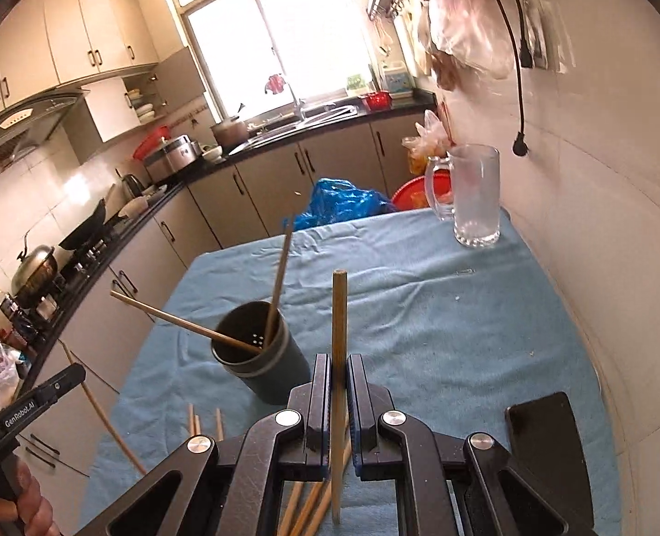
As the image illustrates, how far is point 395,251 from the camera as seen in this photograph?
46.5 centimetres

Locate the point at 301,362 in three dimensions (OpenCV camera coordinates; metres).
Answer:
(-0.032, 0.104, 0.303)

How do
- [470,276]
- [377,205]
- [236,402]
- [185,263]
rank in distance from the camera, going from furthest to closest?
[185,263] > [377,205] > [470,276] > [236,402]

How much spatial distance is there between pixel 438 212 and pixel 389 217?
122 mm

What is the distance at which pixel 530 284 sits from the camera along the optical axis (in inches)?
12.68

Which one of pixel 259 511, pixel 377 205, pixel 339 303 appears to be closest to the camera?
pixel 259 511

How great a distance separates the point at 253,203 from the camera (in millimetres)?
1559

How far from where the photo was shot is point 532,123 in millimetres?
419

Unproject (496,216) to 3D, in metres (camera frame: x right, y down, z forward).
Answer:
(0.257, -0.084, 0.383)

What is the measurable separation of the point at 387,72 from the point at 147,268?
167.4 centimetres

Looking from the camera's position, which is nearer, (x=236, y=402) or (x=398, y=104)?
(x=236, y=402)

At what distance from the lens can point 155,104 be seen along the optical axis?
157.9 centimetres

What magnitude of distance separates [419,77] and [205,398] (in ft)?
5.434

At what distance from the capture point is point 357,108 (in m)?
1.377

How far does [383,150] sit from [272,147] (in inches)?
21.82

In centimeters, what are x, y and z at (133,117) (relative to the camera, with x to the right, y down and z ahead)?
(-124.4, -98.4, 129.4)

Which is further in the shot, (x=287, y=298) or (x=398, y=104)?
(x=398, y=104)

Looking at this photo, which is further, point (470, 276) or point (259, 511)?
point (470, 276)

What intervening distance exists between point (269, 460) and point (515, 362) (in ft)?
0.977

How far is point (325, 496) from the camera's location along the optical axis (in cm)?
20.2

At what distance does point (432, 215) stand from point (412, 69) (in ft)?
3.844

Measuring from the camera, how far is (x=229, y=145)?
5.376ft

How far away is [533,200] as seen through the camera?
20.35 inches
